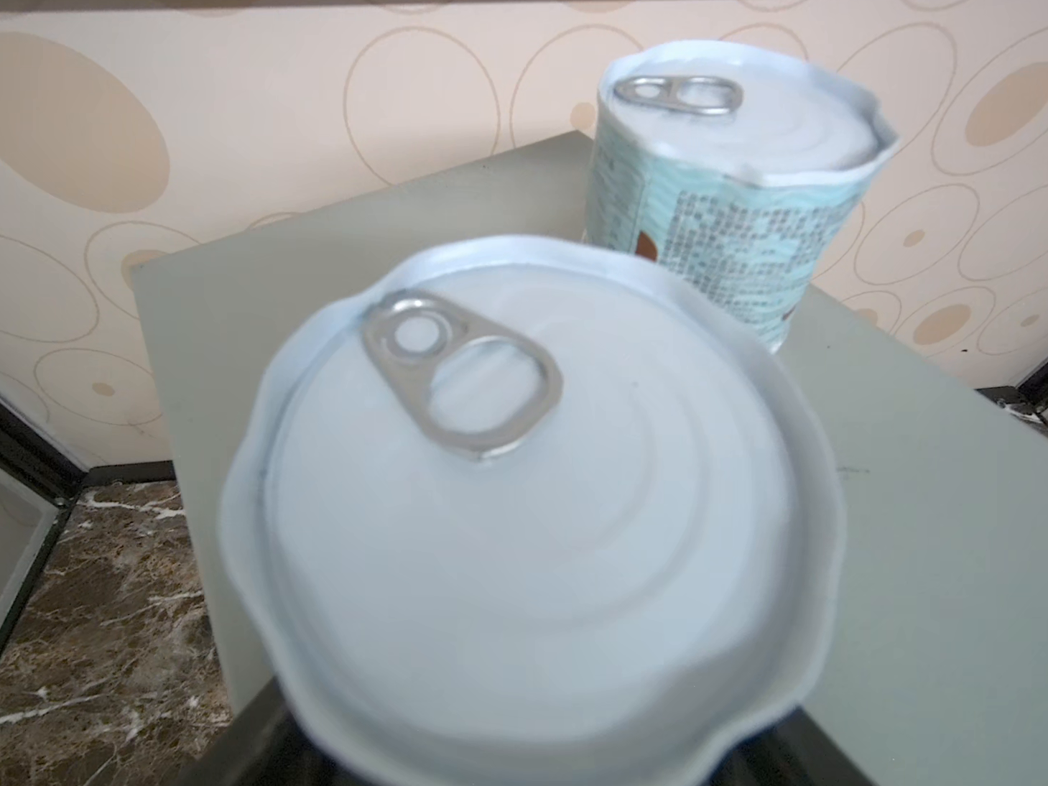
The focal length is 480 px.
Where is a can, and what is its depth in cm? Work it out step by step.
Position in the image: (743, 147)
Opposite edges: (598, 91), (837, 230)
Size in the image = sqrt((837 - 598)**2 + (230 - 91)**2) = 276 px
Physical size ~ 6.8 cm
Depth = focal length * physical size / size in the image = 480 * 6.8 / 276 = 11.8 cm
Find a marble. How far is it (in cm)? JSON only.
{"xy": [102, 708], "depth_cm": 39.1}
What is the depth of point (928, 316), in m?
0.541
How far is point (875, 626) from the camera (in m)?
0.107
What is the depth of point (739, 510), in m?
0.085
